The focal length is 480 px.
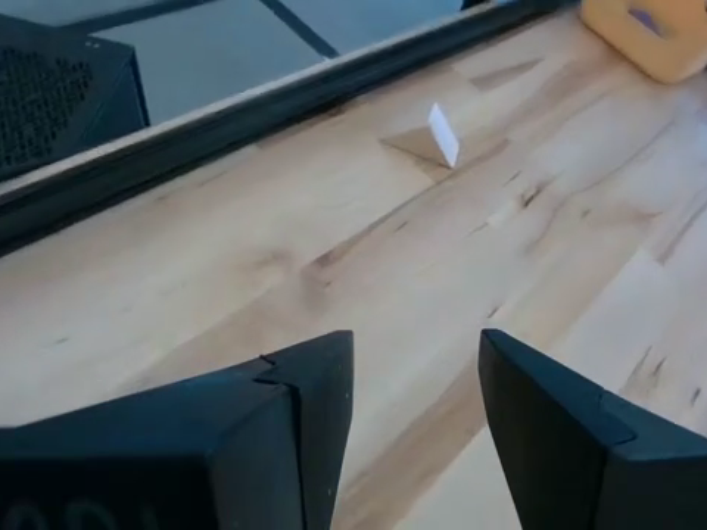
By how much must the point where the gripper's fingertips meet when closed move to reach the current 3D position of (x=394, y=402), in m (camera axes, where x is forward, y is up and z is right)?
(0.137, -0.051, 0.006)

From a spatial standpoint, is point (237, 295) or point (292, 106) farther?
point (292, 106)

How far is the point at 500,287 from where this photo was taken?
299 mm

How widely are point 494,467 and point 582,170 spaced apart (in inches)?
10.08

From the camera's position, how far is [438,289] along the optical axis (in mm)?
289

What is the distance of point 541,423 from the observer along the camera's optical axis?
73 mm

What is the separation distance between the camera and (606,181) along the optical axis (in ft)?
1.236

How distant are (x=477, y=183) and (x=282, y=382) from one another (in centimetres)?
30.0

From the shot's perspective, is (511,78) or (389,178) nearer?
(389,178)

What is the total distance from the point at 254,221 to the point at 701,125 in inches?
17.68

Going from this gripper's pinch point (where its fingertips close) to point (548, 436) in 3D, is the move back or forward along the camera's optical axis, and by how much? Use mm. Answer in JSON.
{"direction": "back", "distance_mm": 38}

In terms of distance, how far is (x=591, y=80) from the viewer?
45.6 centimetres

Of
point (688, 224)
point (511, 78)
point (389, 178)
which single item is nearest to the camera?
point (389, 178)

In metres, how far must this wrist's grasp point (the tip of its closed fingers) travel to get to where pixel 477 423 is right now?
0.161

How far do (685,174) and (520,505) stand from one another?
43.4 centimetres

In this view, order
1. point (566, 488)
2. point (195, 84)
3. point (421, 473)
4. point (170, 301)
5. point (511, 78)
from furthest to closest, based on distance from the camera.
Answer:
point (195, 84), point (511, 78), point (170, 301), point (421, 473), point (566, 488)

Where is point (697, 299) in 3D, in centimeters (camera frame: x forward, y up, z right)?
(32.7, -2.5, 24.5)

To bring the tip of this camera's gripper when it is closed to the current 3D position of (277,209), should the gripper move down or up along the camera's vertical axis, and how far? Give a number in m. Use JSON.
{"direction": "up", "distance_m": 0.054}

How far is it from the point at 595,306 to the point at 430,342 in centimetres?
12.2

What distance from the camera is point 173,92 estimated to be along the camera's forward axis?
1.529 metres

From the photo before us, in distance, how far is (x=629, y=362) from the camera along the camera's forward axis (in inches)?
11.29

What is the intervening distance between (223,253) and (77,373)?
92mm

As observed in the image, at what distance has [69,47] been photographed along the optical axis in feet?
2.382

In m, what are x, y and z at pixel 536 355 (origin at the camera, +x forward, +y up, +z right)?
(0.088, -0.017, 0.034)

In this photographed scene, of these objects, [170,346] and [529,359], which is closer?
[529,359]

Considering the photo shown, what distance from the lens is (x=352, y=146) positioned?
34.1cm

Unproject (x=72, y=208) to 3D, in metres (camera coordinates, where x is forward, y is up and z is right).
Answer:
(0.262, 0.030, -0.151)
